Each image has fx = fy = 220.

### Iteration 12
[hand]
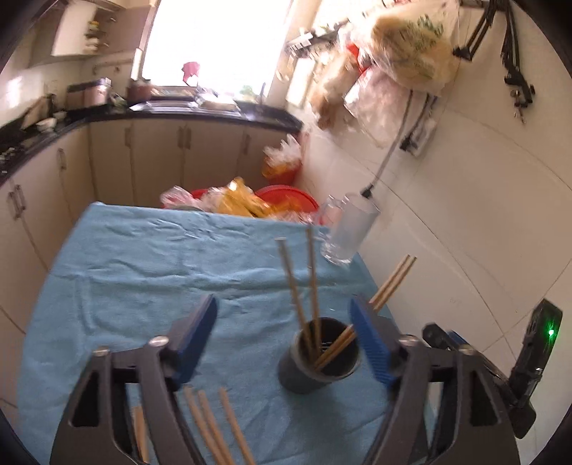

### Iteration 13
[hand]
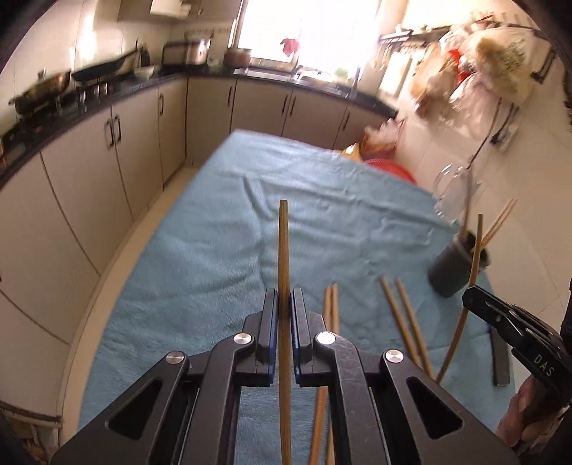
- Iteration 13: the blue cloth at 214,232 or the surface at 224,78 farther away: surface at 224,78
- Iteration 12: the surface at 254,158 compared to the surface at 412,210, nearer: surface at 412,210

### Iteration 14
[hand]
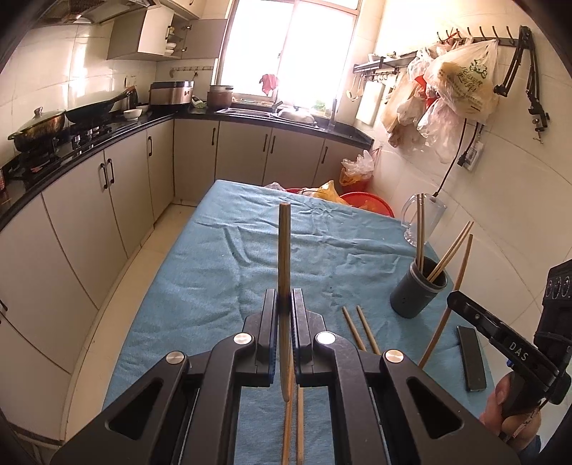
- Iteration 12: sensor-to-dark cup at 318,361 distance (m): 0.241
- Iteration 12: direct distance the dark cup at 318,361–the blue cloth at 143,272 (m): 0.314
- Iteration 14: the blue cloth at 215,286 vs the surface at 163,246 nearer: blue cloth at 215,286
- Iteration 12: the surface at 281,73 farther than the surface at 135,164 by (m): 0.192
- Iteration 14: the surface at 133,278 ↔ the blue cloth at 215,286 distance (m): 1.066
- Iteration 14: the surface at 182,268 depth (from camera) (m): 0.345
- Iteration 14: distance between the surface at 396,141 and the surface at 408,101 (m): 0.255
